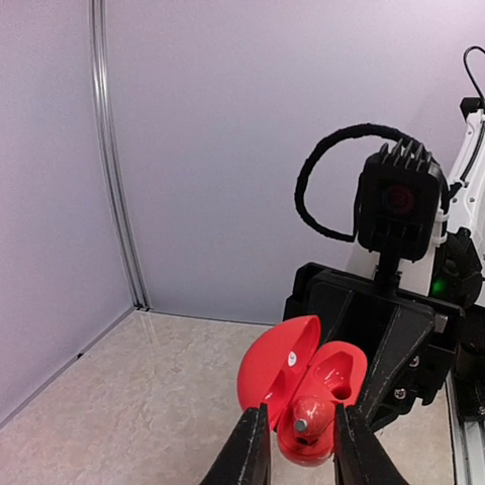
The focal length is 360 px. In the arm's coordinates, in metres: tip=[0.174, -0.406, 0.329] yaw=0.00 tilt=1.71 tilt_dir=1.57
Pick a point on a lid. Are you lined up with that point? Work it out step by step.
Lid: pixel (273, 368)
Where the gripper would land if lowered vertically: (303, 441)
Error right in the picture ~ -0.008 m
Error up in the picture ~ 0.018 m
Picture right, in the arm's axes = (cos(yaw), sin(yaw)) = (cos(0.00), sin(0.00)) = (1.000, 0.000)
Picture up, in the arm's axes = (-sin(yaw), cos(yaw)) = (0.000, 1.000)
Move = error right * picture right + error up * picture up = -0.008 * (1.000, 0.000) + 0.018 * (0.000, 1.000) = (-0.008, 0.018) m
Goal = tip + move = (0.174, -0.406) + (-0.008, 0.018) = (0.166, -0.388) m
Distance to move = sqrt((-0.008)**2 + 0.018**2) = 0.01970 m
Lined up (within 0.02 m)? 0.01970 < 0.02, so yes
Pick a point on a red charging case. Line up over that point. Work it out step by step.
Red charging case: pixel (300, 381)
Where the gripper would land if lowered vertically: (303, 441)
Error right in the picture ~ 0.000 m
Error up in the picture ~ 0.025 m
Picture right, in the arm's axes = (cos(yaw), sin(yaw)) = (cos(0.00), sin(0.00)) = (1.000, 0.000)
Picture up, in the arm's axes = (-sin(yaw), cos(yaw)) = (0.000, 1.000)
Move = error right * picture right + error up * picture up = 0.000 * (1.000, 0.000) + 0.025 * (0.000, 1.000) = (0.000, 0.025) m
Goal = tip + move = (0.174, -0.406) + (0.000, 0.025) = (0.174, -0.381) m
Distance to move = sqrt(0.000**2 + 0.025**2) = 0.025 m
Lined up already (within 0.02 m)? 0.025 >= 0.02, so no
